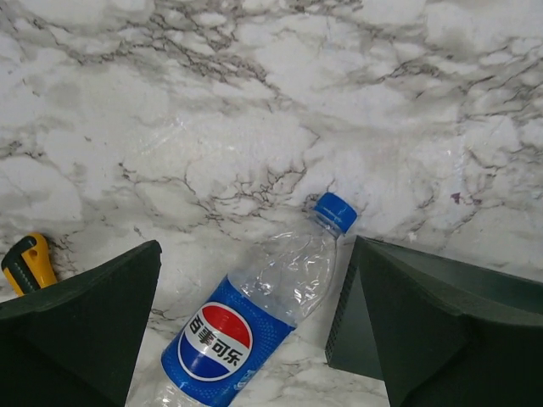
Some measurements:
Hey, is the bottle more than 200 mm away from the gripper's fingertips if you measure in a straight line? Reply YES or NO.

NO

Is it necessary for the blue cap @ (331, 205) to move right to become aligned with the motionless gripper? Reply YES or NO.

NO

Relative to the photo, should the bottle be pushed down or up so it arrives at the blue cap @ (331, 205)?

up

